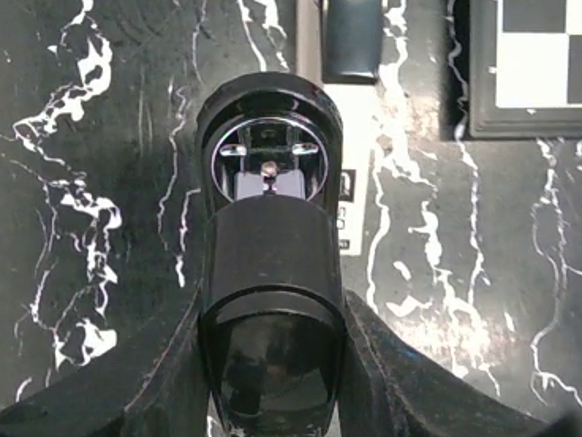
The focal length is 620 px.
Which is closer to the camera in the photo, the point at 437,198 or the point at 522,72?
the point at 522,72

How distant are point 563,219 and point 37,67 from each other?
290 millimetres

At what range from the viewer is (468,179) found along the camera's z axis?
0.336m

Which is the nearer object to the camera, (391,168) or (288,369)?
(288,369)

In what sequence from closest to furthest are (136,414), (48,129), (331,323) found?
(136,414), (331,323), (48,129)

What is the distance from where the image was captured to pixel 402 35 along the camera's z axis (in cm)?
32.4

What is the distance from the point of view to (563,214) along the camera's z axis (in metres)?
0.344

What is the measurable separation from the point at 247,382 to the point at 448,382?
49 millimetres

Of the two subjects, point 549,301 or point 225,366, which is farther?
point 549,301

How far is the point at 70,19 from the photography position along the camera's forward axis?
0.303m

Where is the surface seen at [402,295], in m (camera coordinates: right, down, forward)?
(0.061, 0.042, 0.338)

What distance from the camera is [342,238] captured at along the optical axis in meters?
0.295

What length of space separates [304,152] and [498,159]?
8.43 inches

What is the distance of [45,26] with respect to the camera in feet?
0.991

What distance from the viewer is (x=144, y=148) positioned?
0.314 metres

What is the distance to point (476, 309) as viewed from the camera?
0.344m

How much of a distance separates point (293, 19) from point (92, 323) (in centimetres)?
18.8

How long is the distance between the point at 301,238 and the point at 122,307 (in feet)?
0.725

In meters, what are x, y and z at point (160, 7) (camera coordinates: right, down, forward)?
(-0.065, -0.105, 0.308)

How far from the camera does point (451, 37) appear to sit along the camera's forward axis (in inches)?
12.87

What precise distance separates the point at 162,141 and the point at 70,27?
7.1 centimetres

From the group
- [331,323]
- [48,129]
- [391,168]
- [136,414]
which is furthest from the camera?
[391,168]

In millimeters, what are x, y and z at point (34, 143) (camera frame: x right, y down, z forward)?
(-128, -38, 307)
